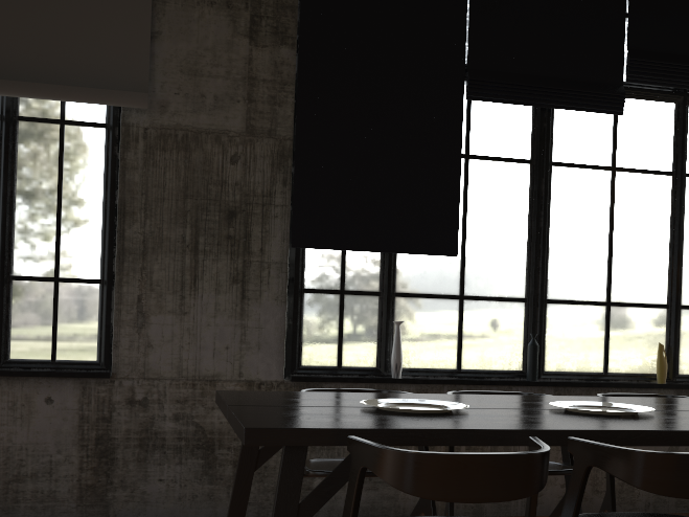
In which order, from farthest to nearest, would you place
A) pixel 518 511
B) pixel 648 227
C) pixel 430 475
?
pixel 648 227, pixel 518 511, pixel 430 475

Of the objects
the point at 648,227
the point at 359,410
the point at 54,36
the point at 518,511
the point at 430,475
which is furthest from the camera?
the point at 648,227

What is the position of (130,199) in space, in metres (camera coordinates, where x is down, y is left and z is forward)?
(-0.38, 1.41, 6.24)

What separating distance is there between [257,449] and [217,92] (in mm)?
2589

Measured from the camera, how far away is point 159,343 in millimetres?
6229

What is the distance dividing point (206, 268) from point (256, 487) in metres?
1.53

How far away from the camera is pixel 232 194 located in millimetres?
6375

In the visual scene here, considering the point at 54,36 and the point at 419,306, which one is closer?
the point at 54,36

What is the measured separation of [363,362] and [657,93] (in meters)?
3.09

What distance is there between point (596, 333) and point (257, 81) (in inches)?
123

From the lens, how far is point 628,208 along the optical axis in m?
7.08

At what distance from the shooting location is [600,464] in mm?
3450

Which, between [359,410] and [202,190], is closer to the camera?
[359,410]

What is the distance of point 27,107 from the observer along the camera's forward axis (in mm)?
6241

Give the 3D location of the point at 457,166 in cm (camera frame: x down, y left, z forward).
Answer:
(-66, -82, 673)

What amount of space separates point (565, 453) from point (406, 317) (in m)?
1.68

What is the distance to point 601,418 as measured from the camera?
4280mm

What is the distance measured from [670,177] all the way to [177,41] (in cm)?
383

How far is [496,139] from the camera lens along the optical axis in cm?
689

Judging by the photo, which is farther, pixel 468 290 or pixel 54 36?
pixel 468 290

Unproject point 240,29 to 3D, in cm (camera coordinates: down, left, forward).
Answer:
(-154, 70, 645)

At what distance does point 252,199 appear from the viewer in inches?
252

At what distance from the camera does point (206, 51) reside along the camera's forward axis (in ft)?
21.0
